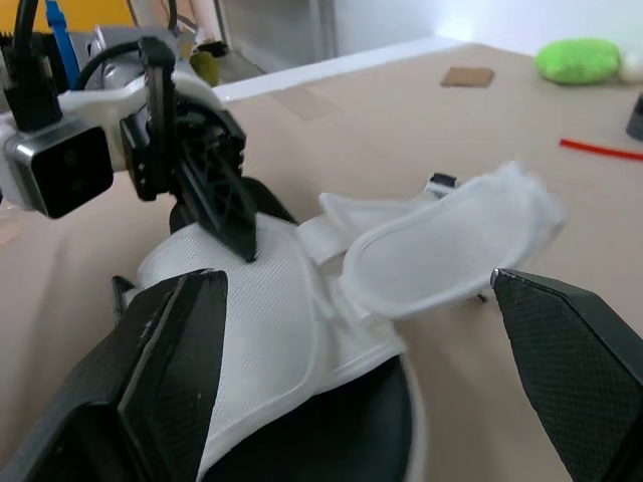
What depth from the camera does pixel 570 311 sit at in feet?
0.232

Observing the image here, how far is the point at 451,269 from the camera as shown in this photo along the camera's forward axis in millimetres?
149

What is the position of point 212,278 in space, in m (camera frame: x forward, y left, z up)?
(0.089, 0.024, -0.008)

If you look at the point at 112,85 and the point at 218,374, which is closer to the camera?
the point at 218,374

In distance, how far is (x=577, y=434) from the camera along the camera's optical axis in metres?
0.069

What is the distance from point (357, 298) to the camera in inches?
6.20

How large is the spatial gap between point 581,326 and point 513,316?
0.079 ft

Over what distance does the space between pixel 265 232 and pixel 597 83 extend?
0.556m

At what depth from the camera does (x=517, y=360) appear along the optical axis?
90 mm

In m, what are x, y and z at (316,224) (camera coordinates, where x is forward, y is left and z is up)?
(0.194, 0.002, 0.008)

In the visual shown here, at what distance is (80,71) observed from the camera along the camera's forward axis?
0.789 feet

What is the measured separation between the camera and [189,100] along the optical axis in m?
0.210

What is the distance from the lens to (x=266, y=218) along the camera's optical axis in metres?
0.197

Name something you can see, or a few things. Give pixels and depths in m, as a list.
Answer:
- broad strap [442, 241]: 0.157 m

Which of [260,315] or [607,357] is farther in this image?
[260,315]

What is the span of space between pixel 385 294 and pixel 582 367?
0.087m

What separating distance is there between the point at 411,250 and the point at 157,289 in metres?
0.107

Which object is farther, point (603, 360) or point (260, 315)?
point (260, 315)
